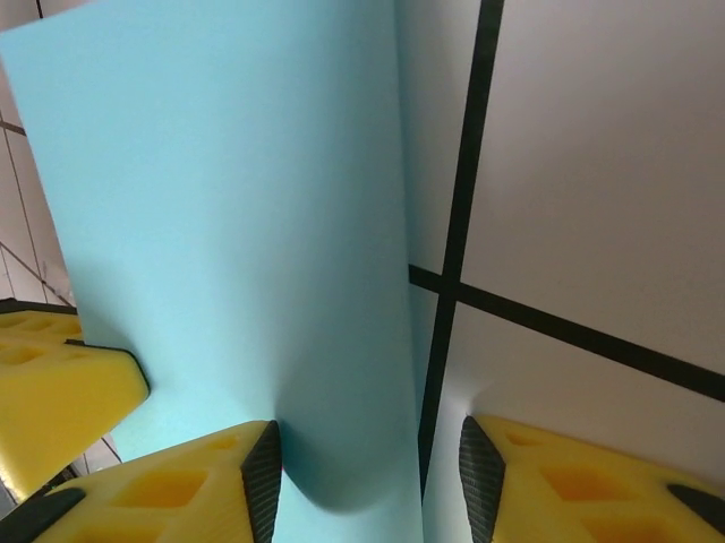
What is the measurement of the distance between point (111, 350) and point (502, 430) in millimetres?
107

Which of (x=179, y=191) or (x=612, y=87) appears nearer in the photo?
(x=612, y=87)

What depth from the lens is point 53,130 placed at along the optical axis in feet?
0.349

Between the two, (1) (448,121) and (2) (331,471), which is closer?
(1) (448,121)

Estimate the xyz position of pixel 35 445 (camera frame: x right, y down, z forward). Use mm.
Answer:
(-81, 42, 109)

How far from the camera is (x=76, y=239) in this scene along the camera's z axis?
4.64 inches

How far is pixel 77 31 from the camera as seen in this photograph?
0.092 m

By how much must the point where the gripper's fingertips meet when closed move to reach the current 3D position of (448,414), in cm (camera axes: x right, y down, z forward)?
(1.6, -0.5, 0.3)

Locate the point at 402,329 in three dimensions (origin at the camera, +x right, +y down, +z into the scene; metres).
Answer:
(0.008, 0.011, 0.090)

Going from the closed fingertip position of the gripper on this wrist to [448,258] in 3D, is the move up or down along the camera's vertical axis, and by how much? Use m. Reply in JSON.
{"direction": "up", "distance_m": 0.038}

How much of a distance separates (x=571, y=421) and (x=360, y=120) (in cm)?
6.3

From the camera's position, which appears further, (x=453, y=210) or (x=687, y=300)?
(x=453, y=210)

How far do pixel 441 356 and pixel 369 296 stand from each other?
0.071ft

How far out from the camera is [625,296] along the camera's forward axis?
6.7 centimetres

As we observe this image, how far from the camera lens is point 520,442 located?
7.7 centimetres

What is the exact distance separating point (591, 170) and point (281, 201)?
0.052 meters

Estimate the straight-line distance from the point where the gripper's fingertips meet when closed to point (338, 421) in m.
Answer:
0.008

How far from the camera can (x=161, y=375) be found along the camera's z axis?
0.403 ft

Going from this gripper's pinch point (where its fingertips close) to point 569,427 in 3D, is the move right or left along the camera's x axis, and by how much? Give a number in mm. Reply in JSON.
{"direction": "right", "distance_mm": 34}

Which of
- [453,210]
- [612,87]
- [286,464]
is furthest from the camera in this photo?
[286,464]

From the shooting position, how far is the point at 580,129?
0.212ft

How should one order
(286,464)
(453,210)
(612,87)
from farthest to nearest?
(286,464), (453,210), (612,87)

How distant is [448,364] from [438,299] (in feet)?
0.047

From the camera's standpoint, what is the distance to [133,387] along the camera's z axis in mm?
122

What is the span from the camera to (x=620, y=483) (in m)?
0.064

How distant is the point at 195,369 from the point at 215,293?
2.6cm

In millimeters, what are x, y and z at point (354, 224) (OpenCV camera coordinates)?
(-1, -9, 80)
